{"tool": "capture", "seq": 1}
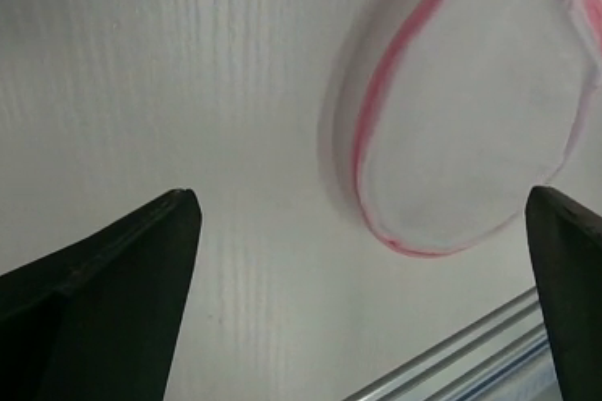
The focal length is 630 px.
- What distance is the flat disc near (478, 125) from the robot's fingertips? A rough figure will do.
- Roughly 198 mm.
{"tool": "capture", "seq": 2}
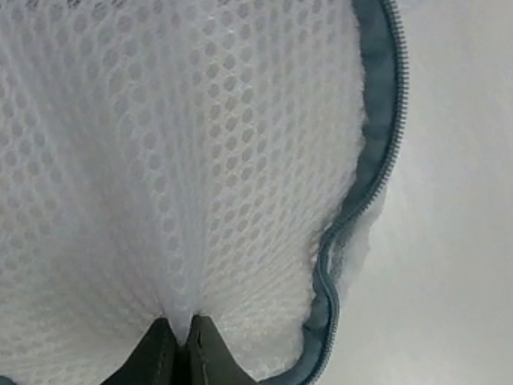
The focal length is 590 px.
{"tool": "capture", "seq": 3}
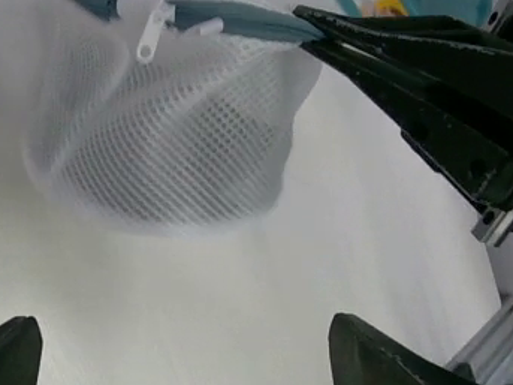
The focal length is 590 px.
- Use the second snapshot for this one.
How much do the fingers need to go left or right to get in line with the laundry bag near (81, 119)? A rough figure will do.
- Something like 25 mm to the left.
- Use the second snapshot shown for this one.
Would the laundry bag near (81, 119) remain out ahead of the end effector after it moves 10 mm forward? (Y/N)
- Y.
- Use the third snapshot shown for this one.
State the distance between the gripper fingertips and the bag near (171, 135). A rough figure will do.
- It's 143 mm.
